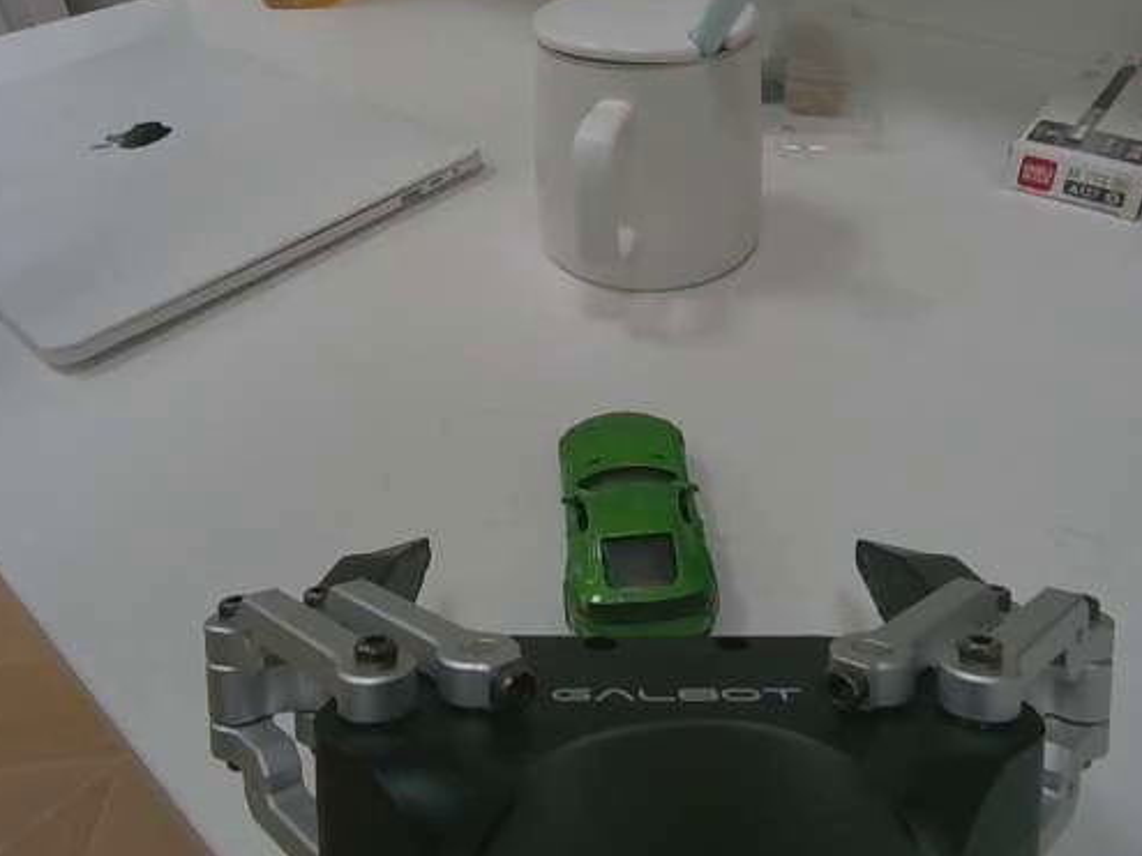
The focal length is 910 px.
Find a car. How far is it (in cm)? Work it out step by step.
Location: (633, 520)
Edges: (566, 527), (702, 523)
Size in the image = √((702 − 566)² + (527 − 523)²) = 136 px
True size ≈ 3.6 cm
Distance from the camera = focal length × true size / size in the image = 910 × 3.6 / 136 = 24.1 cm
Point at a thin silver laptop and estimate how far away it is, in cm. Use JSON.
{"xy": [146, 183], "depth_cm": 42.6}
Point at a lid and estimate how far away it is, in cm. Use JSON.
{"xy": [624, 19], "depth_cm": 32.5}
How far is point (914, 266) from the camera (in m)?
0.364
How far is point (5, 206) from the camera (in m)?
0.414
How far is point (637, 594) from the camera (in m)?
0.218
